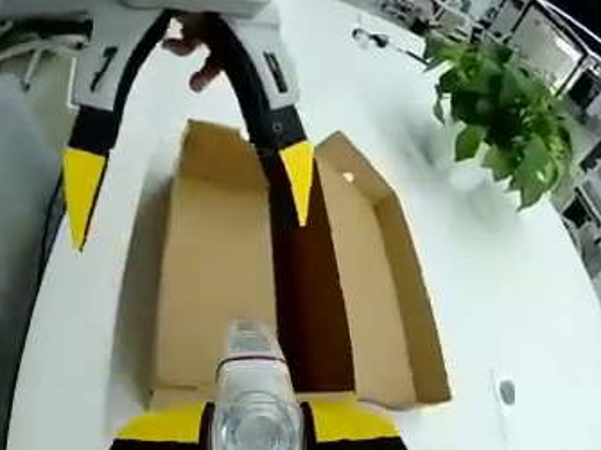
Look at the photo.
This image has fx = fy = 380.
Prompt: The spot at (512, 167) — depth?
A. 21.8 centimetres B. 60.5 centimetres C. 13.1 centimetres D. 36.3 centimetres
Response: B. 60.5 centimetres

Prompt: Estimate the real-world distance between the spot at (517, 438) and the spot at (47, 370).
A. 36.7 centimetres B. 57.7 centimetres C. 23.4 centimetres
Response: B. 57.7 centimetres

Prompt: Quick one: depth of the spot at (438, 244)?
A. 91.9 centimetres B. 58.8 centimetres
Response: B. 58.8 centimetres

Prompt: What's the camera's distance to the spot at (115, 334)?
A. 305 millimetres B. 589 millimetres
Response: A. 305 millimetres

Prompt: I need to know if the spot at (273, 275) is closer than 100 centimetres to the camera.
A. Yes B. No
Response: A. Yes

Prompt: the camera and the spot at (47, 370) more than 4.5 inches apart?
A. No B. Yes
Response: B. Yes

